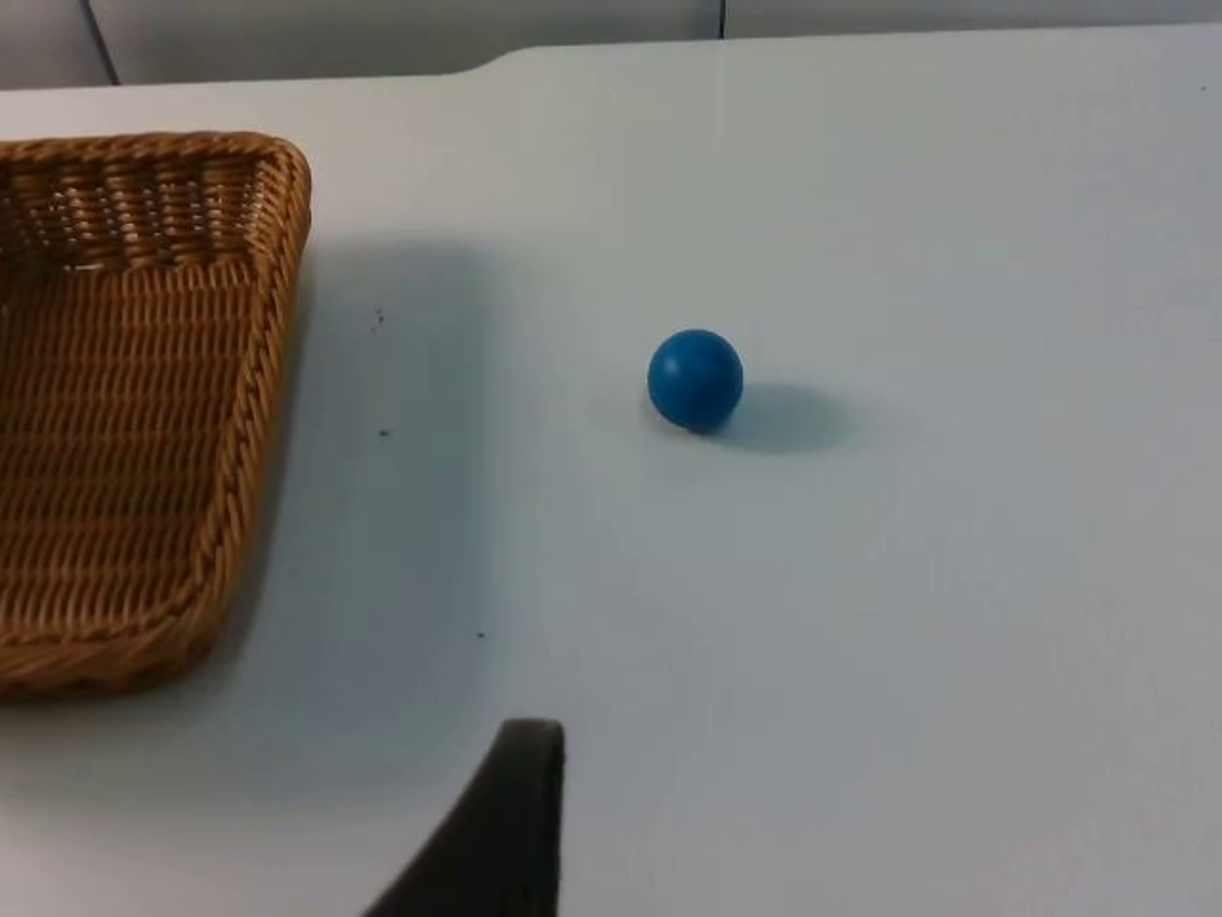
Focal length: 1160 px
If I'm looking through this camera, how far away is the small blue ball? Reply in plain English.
In this image, the depth of the small blue ball is roughly 19.6 inches.
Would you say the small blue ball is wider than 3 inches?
no
